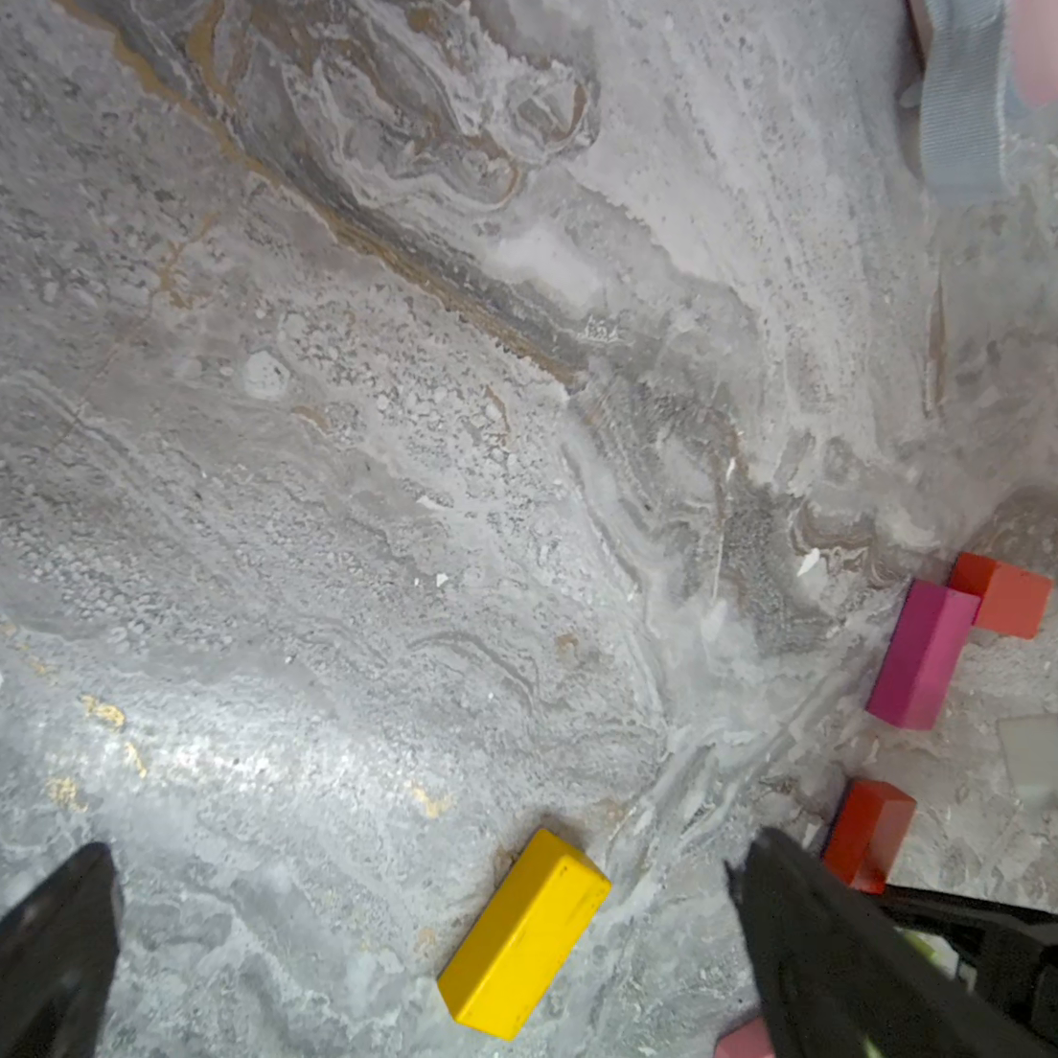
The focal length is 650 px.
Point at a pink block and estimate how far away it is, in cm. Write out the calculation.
Pixel: (937, 616)
Opposite edges: (897, 725), (948, 588)
Apparent size = √((948 - 897)² + (725 - 588)²) = 146 px
Physical size ≈ 5.9 cm
Depth = focal length × physical size / apparent size = 650 × 5.9 / 146 = 26.3 cm
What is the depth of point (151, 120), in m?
0.13
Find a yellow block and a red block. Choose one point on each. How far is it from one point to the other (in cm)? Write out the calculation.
Yellow block: at (547, 900), depth ≈ 20.6 cm
Red block: at (880, 812), depth ≈ 28.4 cm
Gap across the image ≈ 16.1 cm
Depth gap = 28.4 - 20.6 = 7.8 cm
Distance = √(gap across the image² + depth gap²) = √(16.1² + 7.8²) = 17.9 cm
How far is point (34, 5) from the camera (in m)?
0.12
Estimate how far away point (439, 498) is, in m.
0.17
